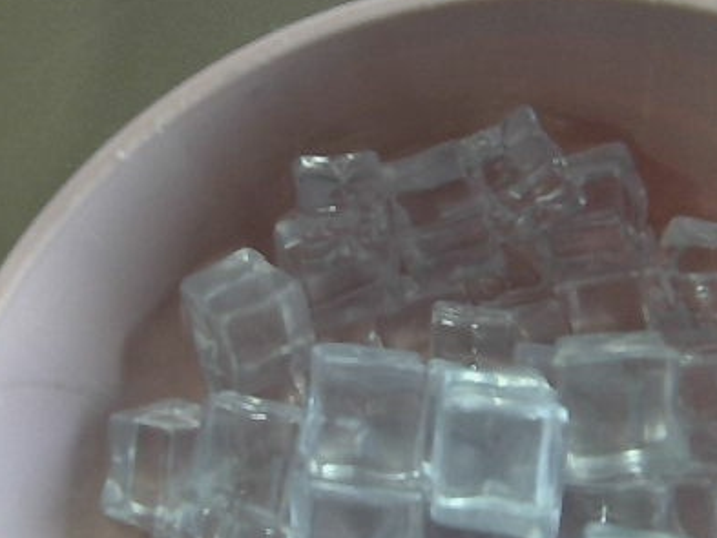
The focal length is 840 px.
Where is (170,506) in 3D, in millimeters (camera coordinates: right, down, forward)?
(-39, 50, 176)

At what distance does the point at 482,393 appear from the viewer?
15.0 centimetres

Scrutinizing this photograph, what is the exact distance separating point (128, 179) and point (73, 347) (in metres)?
0.043

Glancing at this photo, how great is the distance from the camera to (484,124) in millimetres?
174

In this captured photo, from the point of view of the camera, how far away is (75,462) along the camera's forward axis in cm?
17.4

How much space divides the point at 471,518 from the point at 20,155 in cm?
15.1

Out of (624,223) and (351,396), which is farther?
(624,223)

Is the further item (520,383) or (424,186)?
(424,186)

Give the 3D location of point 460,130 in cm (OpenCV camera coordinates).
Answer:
(2.1, -2.9, 17.4)

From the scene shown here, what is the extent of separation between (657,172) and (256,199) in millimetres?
85

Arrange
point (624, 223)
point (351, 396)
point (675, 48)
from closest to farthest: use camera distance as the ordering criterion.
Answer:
point (675, 48)
point (351, 396)
point (624, 223)

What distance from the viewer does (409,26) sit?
0.424 ft

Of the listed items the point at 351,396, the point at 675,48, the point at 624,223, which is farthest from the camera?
the point at 624,223

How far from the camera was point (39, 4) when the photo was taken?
21.9 cm

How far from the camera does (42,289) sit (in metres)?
0.133

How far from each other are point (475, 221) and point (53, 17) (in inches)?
4.93

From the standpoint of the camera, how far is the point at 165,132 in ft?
0.416

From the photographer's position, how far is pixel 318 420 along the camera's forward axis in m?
0.163

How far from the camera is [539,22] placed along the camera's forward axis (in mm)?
132

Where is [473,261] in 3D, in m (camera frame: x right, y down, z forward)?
(0.025, -0.002, 0.184)

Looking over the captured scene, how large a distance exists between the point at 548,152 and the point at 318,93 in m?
0.057
